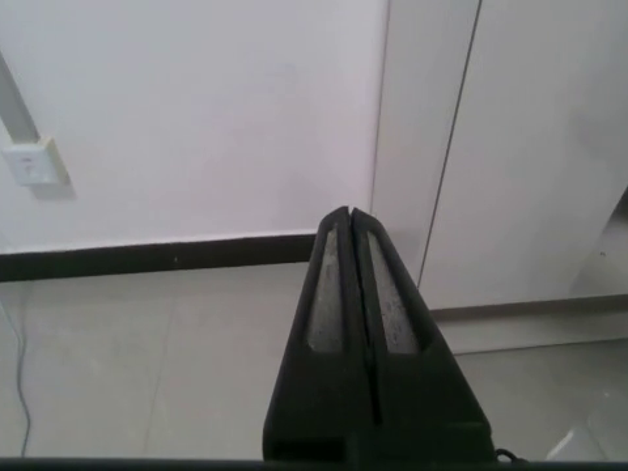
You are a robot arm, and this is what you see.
> How far does the camera sit from the floor seen at (160, 353)?
79.3 cm
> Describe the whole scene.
A dark gripper with grey pads points toward a plain white wall with a black baseboard, above a pale, shiny floor. A white box-shaped fitting is mounted on the wall at the left, with a grey strip running up from it, and a thin cable lies on the floor below. Pale flat panels with a dark seam between them stand on the right.
> Can you tell me which is farther away, pixel (18, 135) or pixel (292, 275)?
pixel (292, 275)
> Which lies at the greater depth: pixel (113, 300) or pixel (128, 397)?
pixel (113, 300)
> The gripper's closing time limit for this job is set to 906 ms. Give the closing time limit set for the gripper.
The gripper's closing time limit is 906 ms.
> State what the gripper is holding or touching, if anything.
The gripper's fingers are together, and it doesn't appear to be holding or touching any object.
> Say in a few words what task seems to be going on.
No clear task; gripper idle, facing a wall
